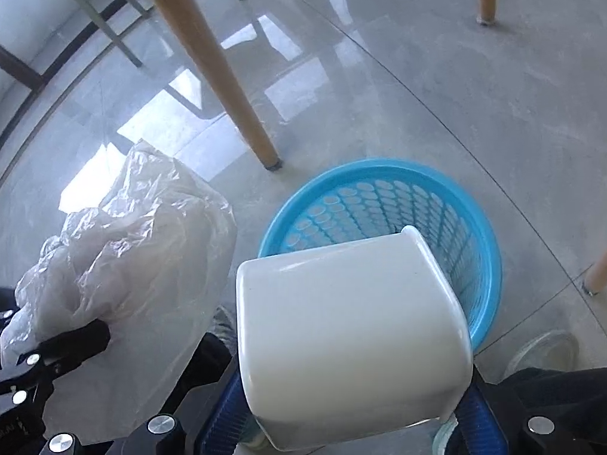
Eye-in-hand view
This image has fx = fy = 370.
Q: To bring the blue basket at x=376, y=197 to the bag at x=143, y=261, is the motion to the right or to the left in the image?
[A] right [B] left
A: B
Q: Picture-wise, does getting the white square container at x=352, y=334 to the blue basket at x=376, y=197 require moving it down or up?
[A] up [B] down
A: A
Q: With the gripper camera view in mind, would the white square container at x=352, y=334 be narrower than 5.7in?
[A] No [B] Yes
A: B
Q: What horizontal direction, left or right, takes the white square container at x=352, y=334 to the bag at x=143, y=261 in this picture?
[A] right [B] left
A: B
